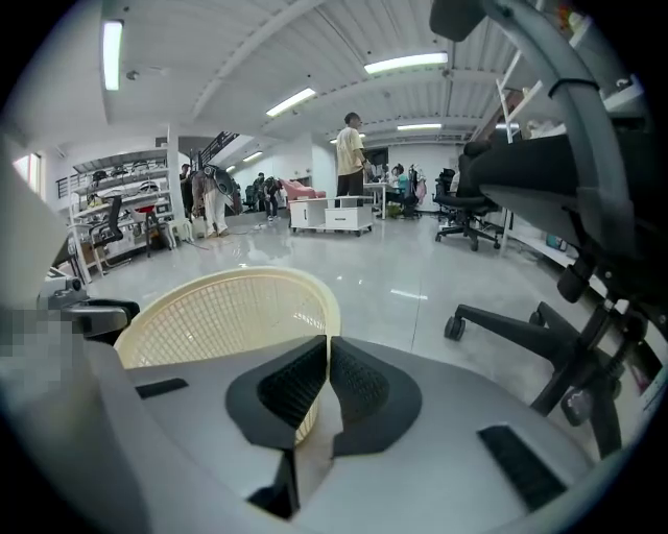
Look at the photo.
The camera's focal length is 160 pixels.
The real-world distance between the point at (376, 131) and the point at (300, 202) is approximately 4.51 m.
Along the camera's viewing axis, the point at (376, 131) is 4.15 m out.
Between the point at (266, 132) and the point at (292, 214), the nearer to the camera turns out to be the point at (292, 214).
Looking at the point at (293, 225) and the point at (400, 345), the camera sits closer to the point at (400, 345).
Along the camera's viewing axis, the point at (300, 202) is 1.93 m out.
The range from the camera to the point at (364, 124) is 3.98 m.
